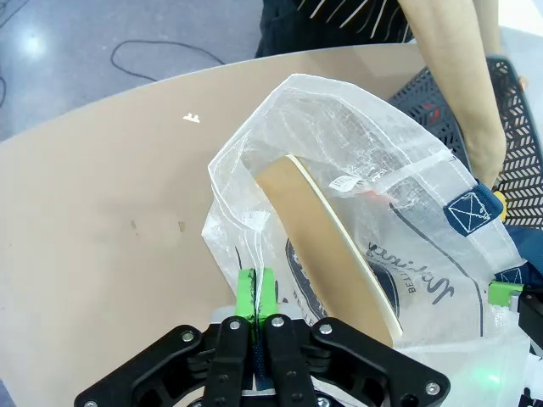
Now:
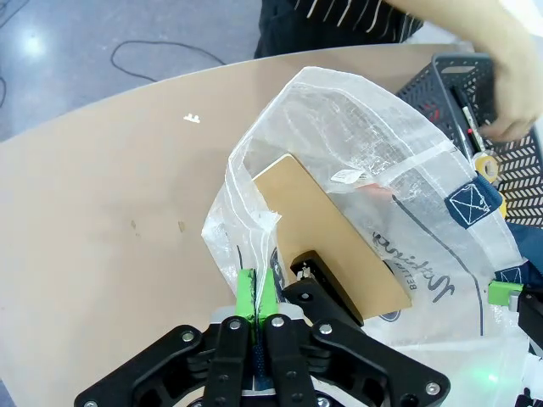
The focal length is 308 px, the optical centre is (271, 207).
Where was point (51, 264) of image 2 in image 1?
[50, 265]
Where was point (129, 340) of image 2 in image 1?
[128, 340]
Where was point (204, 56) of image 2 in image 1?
[203, 55]
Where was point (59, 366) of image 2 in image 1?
[59, 367]
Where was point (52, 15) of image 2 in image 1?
[52, 15]
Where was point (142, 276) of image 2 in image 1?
[142, 277]
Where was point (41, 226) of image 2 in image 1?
[41, 227]
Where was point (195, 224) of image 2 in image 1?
[195, 224]
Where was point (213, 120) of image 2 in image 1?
[212, 120]
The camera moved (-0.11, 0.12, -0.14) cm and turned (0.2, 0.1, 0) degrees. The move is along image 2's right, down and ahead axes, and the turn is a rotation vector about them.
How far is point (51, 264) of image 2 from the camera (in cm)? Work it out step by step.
Same point in image 1: (50, 265)
Lens distortion: too large to triangulate
Depth by eye ≈ 32.0 cm
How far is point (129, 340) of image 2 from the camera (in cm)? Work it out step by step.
Same point in image 1: (128, 340)
Lens distortion: too large to triangulate
Depth by eye ≈ 33.5 cm
